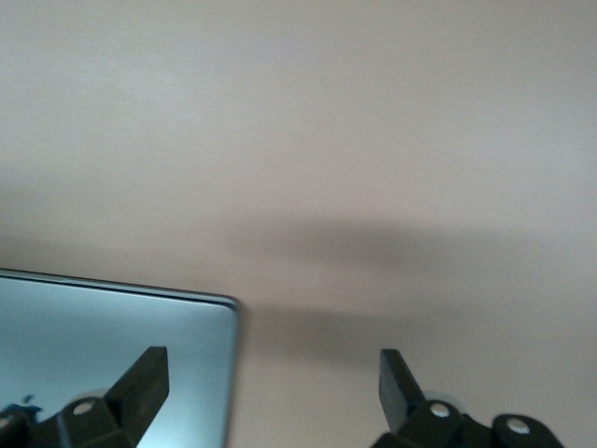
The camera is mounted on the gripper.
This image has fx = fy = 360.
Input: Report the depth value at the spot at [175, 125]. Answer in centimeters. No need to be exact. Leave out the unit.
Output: 25
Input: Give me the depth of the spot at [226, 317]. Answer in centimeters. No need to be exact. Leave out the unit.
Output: 27
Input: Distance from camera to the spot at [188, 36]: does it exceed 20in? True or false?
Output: false
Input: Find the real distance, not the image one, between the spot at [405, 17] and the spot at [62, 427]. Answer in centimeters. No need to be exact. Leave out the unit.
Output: 28
